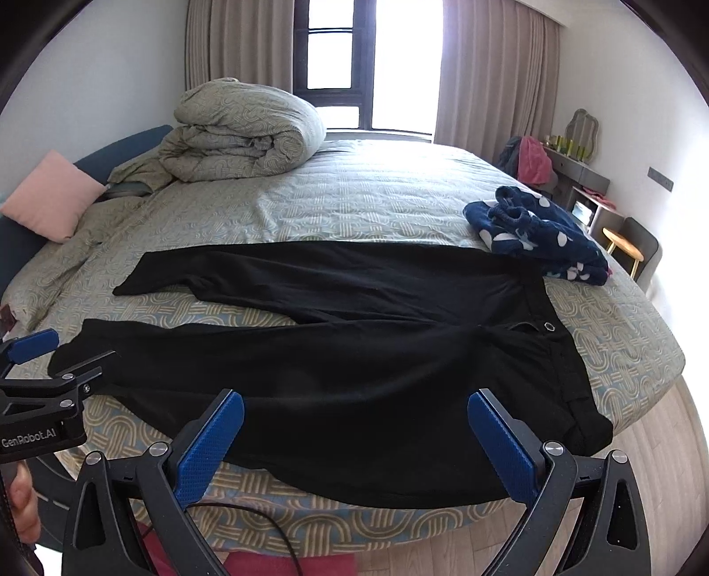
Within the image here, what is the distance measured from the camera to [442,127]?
6.252 feet

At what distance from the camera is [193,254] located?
44.5cm

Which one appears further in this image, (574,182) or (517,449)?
(574,182)

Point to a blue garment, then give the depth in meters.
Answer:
(540, 231), 0.374 meters

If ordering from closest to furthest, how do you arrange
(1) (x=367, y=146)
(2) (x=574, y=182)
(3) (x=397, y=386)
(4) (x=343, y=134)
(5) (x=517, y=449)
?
(5) (x=517, y=449) < (3) (x=397, y=386) < (1) (x=367, y=146) < (2) (x=574, y=182) < (4) (x=343, y=134)

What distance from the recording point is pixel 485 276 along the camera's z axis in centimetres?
38.5

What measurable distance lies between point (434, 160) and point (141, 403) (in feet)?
4.115

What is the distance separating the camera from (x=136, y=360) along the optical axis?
267 mm

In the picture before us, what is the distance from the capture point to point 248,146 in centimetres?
79.4

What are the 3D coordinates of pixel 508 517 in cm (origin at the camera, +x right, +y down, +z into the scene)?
(17.6, 23.7, 20.9)

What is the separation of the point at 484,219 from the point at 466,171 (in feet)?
2.086

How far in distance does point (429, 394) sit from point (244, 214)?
0.580m

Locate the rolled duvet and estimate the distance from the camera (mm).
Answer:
[243, 129], 723 mm

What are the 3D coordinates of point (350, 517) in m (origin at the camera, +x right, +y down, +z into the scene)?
(-0.005, 0.199, 0.208)

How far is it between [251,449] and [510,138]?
266.2cm

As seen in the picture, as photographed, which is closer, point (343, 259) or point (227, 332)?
point (227, 332)

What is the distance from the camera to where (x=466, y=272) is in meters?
0.392

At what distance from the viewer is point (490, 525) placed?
0.208 metres

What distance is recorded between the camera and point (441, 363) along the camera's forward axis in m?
0.261
